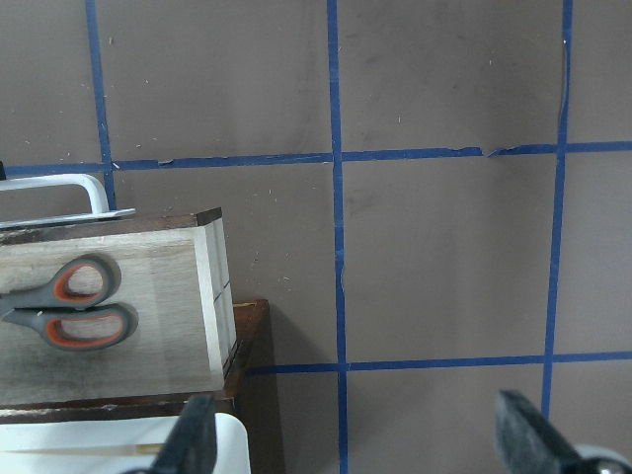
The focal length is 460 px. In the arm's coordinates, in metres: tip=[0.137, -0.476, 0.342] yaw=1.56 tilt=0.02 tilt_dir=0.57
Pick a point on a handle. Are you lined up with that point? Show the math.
Handle: at (66, 330)
Spot straight below the gripper: (329, 254)
Gap right in the picture: about -0.212 m
Gap up in the picture: about -0.033 m
Picture right, in the arm's axes = (cos(yaw), sin(yaw)) = (cos(1.56), sin(1.56)) = (0.011, 1.000)
Picture up, in the arm's axes = (-sin(yaw), cos(yaw)) = (-1.000, 0.011)
Move = gap right * picture right + gap up * picture up = -0.212 * (0.011, 1.000) + (-0.033) * (-1.000, 0.011) = (0.031, -0.212) m
Goal = tip + move = (0.137, -0.476) + (0.031, -0.212) = (0.168, -0.688) m
Length of the move = sqrt(0.031^2 + (-0.212)^2) = 0.214 m
Lined up (within 0.02 m)? 0.214 >= 0.02, so no
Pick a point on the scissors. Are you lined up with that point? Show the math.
Scissors: at (57, 310)
Spot straight below the gripper: (329, 254)
Gap right in the picture: about -0.217 m
Gap up in the picture: about -0.017 m
Picture right, in the arm's axes = (cos(yaw), sin(yaw)) = (cos(1.56), sin(1.56)) = (0.011, 1.000)
Picture up, in the arm's axes = (-sin(yaw), cos(yaw)) = (-1.000, 0.011)
Move = gap right * picture right + gap up * picture up = -0.217 * (0.011, 1.000) + (-0.017) * (-1.000, 0.011) = (0.015, -0.217) m
Goal = tip + move = (0.137, -0.476) + (0.015, -0.217) = (0.152, -0.693) m
Length of the move = sqrt(0.015^2 + (-0.217)^2) = 0.218 m
Lined up (within 0.02 m)? 0.218 >= 0.02, so no
